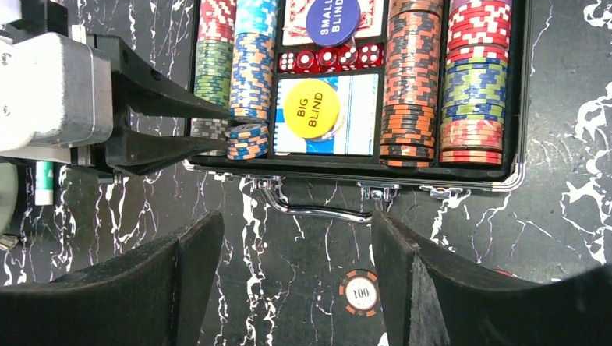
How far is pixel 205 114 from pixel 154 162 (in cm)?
6.6

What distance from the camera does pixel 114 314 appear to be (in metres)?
0.067

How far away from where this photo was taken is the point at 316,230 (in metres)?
0.313

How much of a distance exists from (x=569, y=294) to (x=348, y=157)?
237mm

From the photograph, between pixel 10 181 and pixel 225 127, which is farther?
pixel 10 181

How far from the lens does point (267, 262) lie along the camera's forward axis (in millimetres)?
334

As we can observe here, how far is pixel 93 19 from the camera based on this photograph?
1.554 ft

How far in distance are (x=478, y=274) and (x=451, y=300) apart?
1.5 centimetres

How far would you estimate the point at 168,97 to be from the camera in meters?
0.241

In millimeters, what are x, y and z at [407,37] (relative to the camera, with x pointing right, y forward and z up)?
(73, 241, 97)

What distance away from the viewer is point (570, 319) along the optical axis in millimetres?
39

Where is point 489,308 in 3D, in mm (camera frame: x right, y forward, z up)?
(28, 50, -21)

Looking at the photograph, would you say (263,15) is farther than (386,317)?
Yes

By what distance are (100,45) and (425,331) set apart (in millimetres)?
214

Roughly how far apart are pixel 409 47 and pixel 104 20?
0.431 metres

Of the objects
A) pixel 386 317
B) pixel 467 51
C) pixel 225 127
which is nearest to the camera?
pixel 386 317

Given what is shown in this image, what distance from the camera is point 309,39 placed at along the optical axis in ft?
0.974

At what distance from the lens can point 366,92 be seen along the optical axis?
271mm

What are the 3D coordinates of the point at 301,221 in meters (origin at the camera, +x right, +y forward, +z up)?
(-0.004, 0.320, -0.046)

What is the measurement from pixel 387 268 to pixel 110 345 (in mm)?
82

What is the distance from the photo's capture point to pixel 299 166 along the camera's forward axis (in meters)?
0.289

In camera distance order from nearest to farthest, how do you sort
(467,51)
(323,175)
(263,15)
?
(467,51), (323,175), (263,15)

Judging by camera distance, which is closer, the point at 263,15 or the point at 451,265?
the point at 451,265
